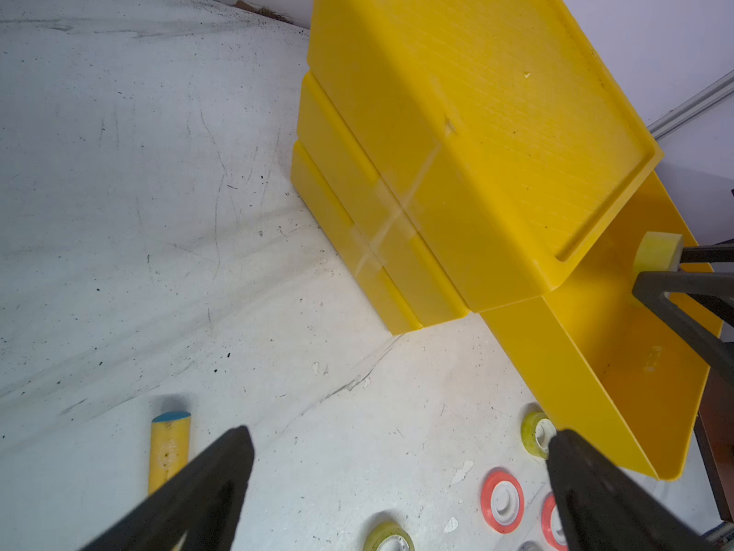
**Question:** Gripper aimed at the open drawer at (568, 362), within 2 inches? Answer yes or no.
**Answer:** no

**Question:** How far should the end effector advance along its axis to be level with the open drawer at (568, 362) (inches)?
**Answer:** 3.0 inches

